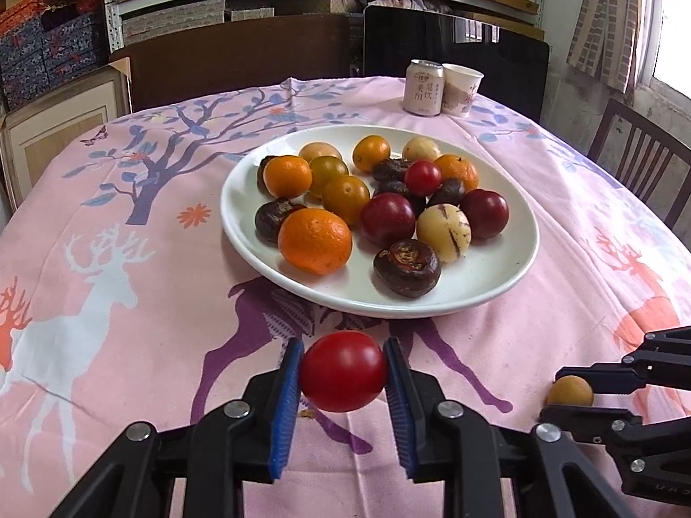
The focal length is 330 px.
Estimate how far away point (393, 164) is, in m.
0.277
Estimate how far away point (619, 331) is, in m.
0.189
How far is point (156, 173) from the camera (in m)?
0.331
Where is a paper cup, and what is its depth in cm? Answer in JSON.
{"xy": [462, 89], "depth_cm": 46.0}
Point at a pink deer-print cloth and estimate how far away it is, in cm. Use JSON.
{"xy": [81, 289], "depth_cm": 19.8}
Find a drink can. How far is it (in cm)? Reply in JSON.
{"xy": [423, 88], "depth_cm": 45.6}
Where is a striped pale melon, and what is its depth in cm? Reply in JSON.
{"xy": [444, 233], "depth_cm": 20.9}
